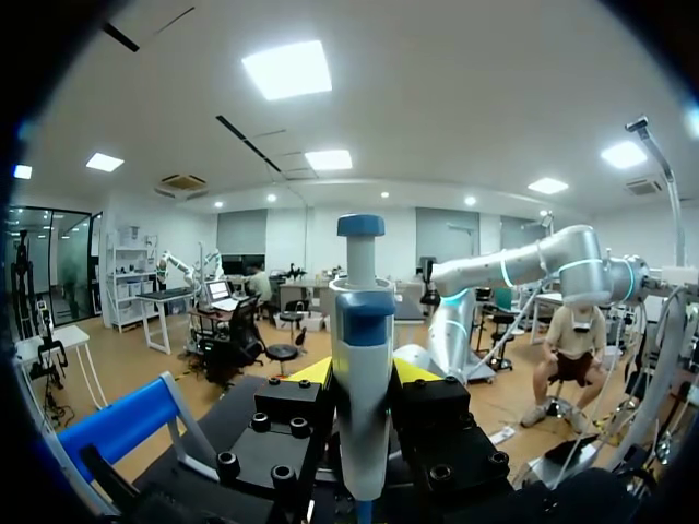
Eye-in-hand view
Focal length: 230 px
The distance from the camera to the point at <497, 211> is 4.88 m.
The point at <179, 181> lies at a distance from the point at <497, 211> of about 6.80 m.
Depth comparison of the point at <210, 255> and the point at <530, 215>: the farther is the point at <530, 215>.
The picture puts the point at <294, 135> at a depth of 2.24 m.
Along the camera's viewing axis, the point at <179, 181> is 2.84 m out.
